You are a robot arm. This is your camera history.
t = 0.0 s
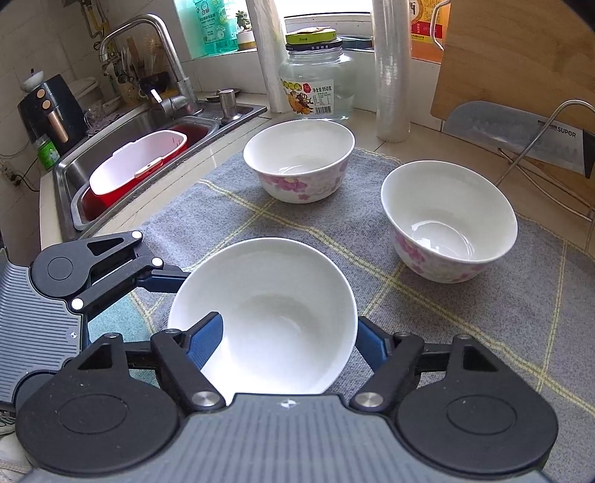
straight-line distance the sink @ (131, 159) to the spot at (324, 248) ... 50.9 cm.
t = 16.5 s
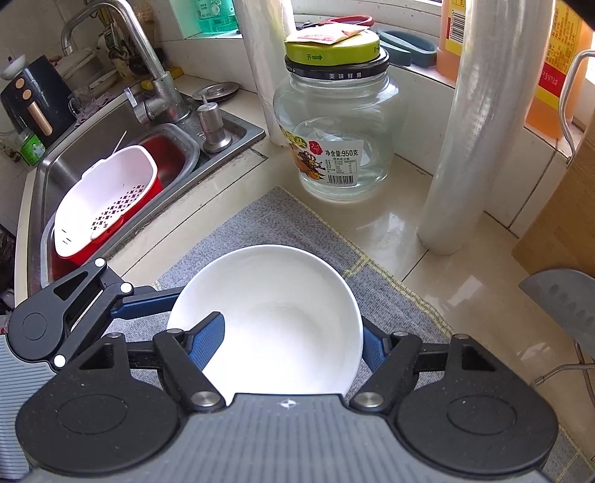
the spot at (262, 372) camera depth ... 14.1 cm.
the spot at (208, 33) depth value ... 39.7 cm.
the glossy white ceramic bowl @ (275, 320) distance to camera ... 15.2 cm.
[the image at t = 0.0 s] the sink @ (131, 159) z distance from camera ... 51.0 cm.
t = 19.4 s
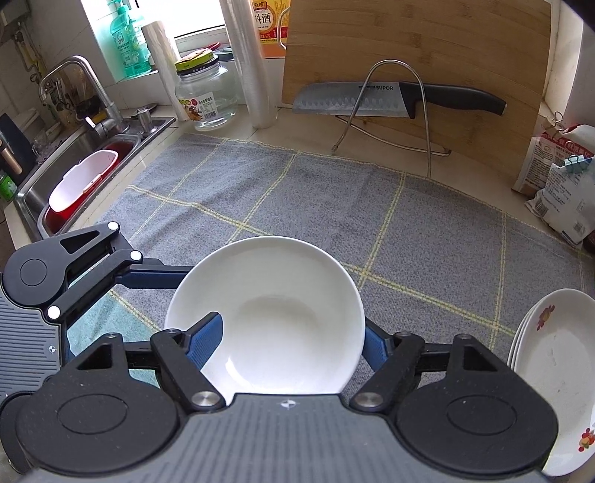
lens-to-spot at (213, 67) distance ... 39.7 cm.
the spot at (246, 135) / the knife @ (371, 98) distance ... 22.9 cm.
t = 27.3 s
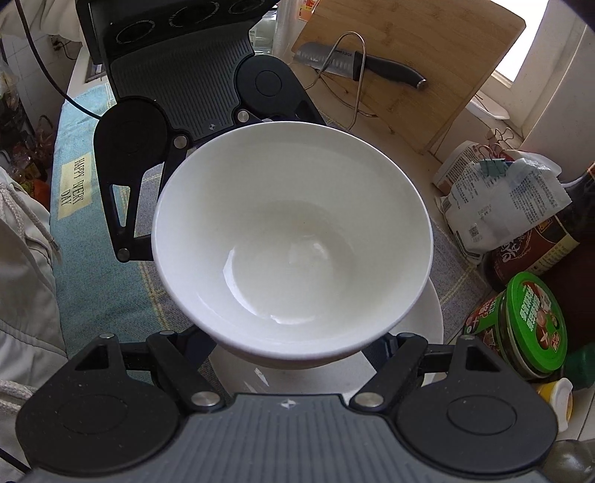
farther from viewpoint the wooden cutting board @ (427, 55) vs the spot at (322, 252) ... The wooden cutting board @ (427, 55).
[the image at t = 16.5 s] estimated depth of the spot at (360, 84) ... 16.5 cm.
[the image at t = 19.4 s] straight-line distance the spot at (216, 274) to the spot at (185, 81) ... 43.1 cm.
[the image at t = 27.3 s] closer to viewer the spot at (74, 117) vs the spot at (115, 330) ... The spot at (115, 330).
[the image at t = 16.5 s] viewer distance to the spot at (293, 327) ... 14.8 cm.
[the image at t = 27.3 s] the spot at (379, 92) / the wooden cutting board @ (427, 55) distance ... 9.0 cm.
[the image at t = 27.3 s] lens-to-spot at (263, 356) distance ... 7.3 cm.
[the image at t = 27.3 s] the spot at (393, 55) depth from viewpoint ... 28.6 cm.
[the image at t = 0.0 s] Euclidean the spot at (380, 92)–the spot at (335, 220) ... 19.9 cm.
